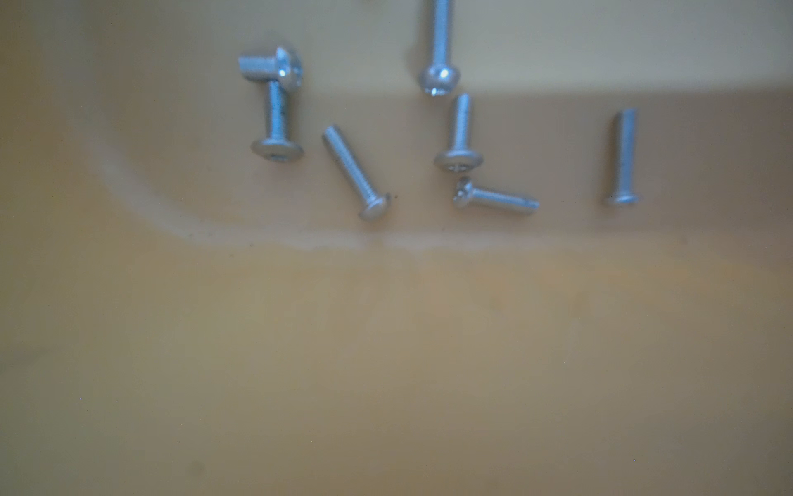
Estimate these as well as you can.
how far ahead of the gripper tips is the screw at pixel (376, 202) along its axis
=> 10 mm or so.
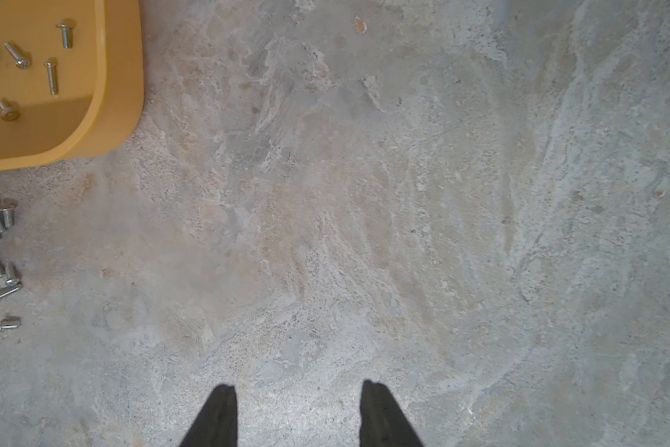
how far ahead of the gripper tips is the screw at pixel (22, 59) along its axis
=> 245 mm or so.
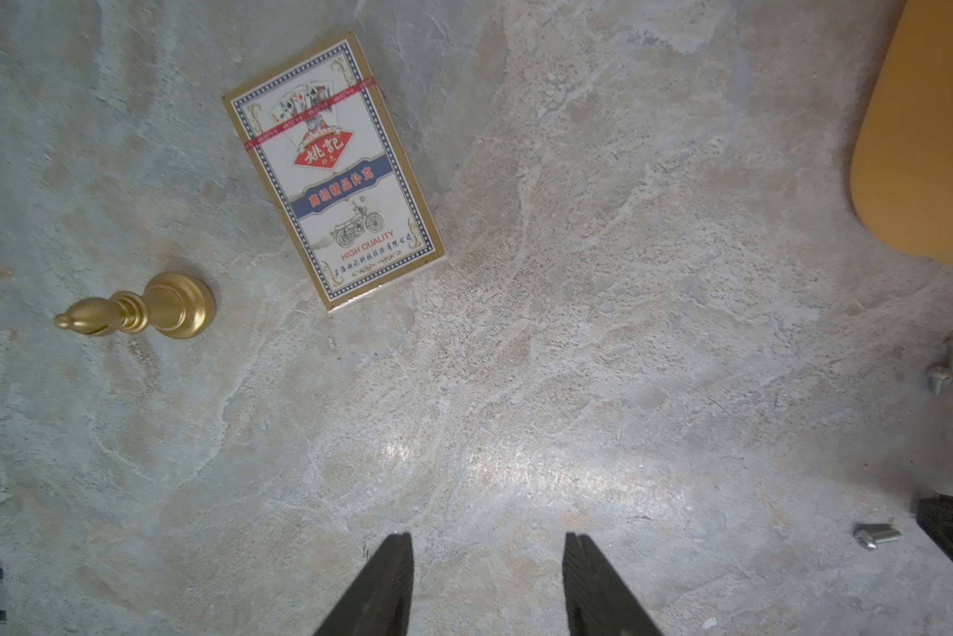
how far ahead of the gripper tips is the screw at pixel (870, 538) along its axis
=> 72 mm or so.
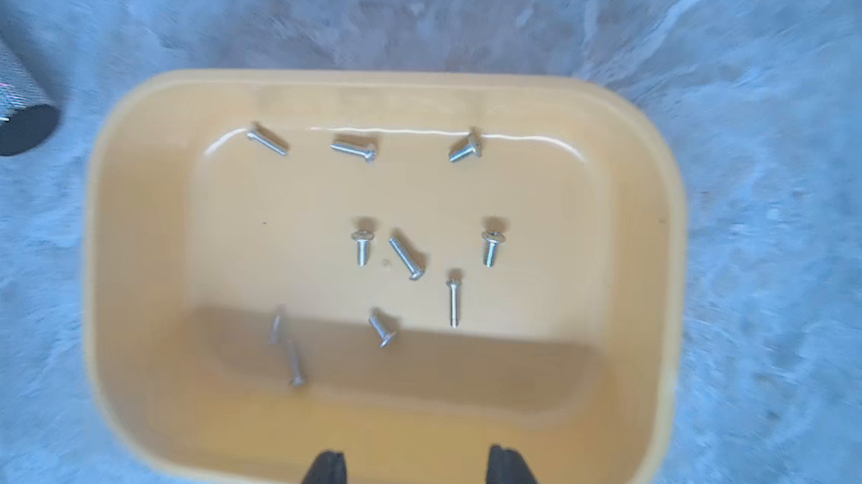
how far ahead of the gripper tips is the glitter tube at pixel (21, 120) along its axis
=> 197 mm or so.
